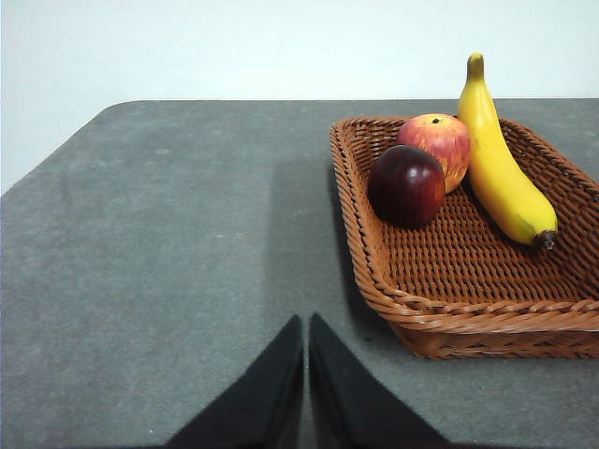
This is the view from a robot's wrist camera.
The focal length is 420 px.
(1) Hit the wicker basket at x=459, y=290 sideways toward the farthest side edge of the frame. Which way is that, right or left?
Solution: left
(2) Which side of the image, right or left, is farther from the wicker basket at x=459, y=290?
Solution: left
(3) In a horizontally flipped copy of this photo, is the dark red round fruit at x=406, y=181 to the left or right of the banana at x=515, y=203?
Solution: right
